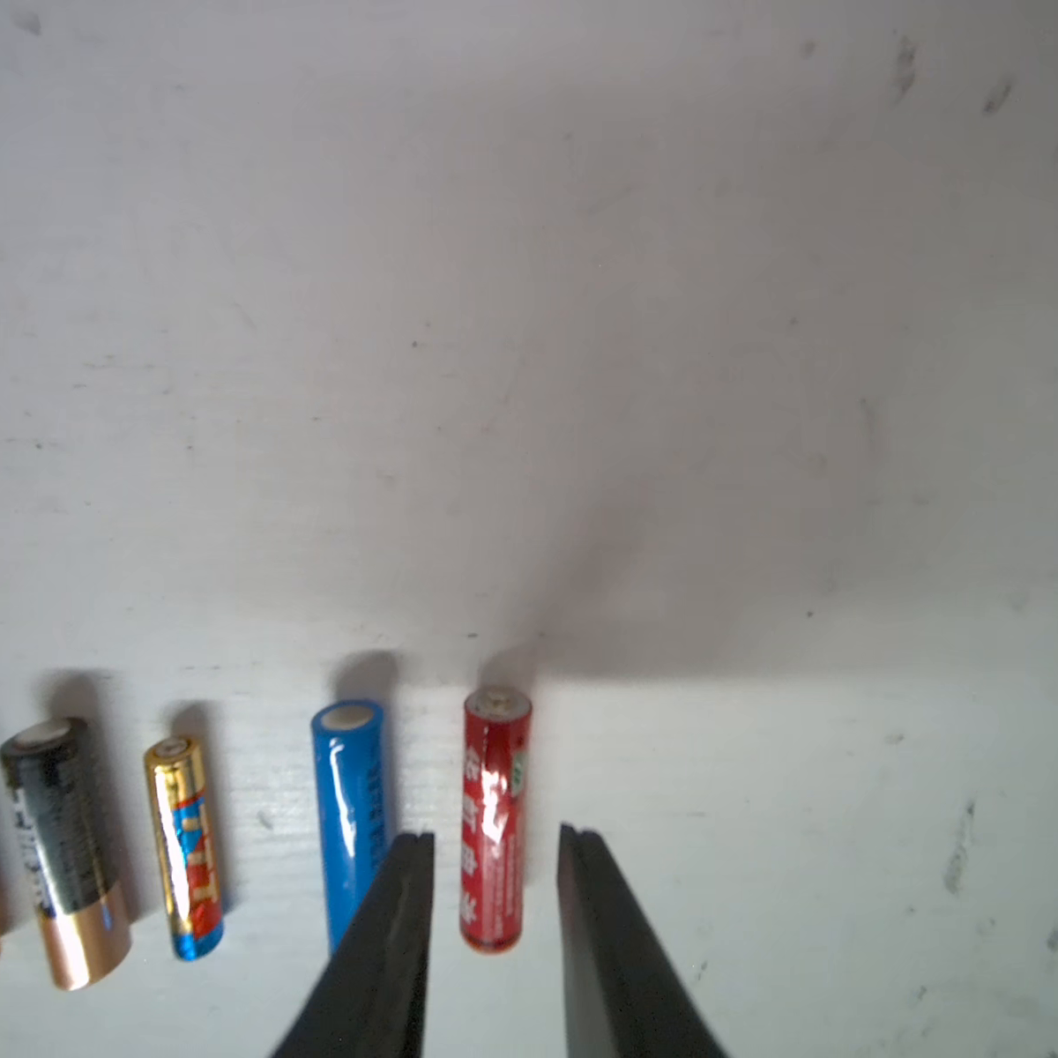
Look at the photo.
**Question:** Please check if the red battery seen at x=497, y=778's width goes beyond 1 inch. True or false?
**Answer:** False.

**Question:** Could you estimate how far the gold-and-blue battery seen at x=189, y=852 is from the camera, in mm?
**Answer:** 116 millimeters.

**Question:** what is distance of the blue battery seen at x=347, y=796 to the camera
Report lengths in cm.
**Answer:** 11 centimeters.

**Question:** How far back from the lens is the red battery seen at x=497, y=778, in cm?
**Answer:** 11 centimeters.

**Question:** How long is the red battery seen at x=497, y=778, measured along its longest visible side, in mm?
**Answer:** 50 millimeters.

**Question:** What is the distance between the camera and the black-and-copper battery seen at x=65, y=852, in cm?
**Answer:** 11 centimeters.

